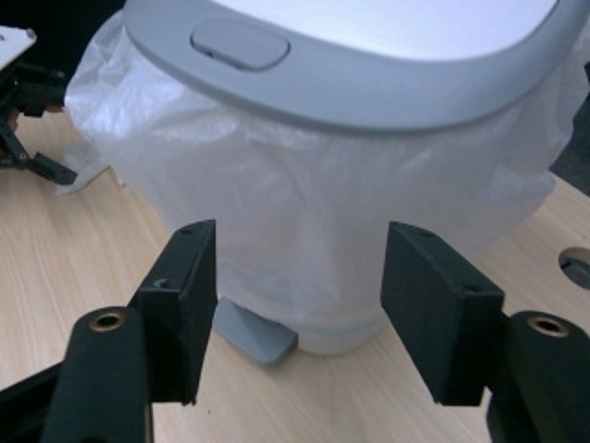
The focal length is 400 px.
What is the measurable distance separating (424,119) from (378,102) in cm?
1.5

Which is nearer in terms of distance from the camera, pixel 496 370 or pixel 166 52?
pixel 496 370

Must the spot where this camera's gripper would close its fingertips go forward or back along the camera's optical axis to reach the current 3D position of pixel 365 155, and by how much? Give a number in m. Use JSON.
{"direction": "forward", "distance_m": 0.026}

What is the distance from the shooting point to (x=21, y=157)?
347mm

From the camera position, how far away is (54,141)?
0.479 meters

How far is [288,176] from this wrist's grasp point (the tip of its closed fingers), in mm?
49

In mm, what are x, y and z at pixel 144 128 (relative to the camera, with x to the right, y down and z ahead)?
(-56, -35, 146)

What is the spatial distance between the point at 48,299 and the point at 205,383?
0.168 metres

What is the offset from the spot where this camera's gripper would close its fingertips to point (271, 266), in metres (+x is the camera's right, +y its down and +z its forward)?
(-0.011, 0.017, 0.096)

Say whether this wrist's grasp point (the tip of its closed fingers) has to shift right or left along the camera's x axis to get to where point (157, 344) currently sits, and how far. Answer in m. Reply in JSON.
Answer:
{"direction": "left", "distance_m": 0.024}

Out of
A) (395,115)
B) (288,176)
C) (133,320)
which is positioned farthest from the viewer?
(288,176)

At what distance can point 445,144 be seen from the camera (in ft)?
0.456

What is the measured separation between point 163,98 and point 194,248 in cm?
8.1

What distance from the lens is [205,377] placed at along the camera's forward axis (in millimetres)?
314

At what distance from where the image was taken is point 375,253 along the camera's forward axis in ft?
0.591

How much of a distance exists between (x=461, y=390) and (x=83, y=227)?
408 millimetres

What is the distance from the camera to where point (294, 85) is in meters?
0.133

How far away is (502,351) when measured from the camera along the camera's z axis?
7.2 cm

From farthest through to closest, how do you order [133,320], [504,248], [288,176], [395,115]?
[504,248] → [288,176] → [395,115] → [133,320]

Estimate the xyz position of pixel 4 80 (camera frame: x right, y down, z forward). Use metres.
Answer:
(-0.264, -0.129, 0.341)

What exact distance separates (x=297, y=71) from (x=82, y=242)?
339 mm

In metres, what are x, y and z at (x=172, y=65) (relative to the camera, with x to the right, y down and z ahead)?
(-0.046, -0.058, 0.145)

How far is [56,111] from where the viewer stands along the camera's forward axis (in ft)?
1.369

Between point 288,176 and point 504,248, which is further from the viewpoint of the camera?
point 504,248

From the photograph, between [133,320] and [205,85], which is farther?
[205,85]

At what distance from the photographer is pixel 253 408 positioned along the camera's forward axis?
0.301 meters
